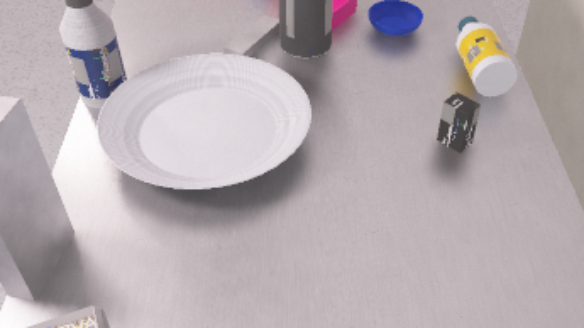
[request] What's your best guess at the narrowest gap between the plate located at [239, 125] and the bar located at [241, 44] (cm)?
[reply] 3.5 cm
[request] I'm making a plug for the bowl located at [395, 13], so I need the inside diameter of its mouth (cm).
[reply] 7.7 cm
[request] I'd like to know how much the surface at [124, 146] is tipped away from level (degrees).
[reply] 31 deg
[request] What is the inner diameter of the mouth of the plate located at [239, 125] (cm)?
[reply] 24.4 cm
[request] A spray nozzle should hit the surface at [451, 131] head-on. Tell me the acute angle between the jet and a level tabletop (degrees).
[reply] 0 deg
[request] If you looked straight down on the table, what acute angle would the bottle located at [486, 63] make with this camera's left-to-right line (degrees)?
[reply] 85 deg
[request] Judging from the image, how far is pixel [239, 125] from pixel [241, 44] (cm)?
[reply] 16.5 cm
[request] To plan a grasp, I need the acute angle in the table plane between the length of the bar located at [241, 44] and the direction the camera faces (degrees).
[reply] 32 deg
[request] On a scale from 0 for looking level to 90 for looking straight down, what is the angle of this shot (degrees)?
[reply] 44 deg
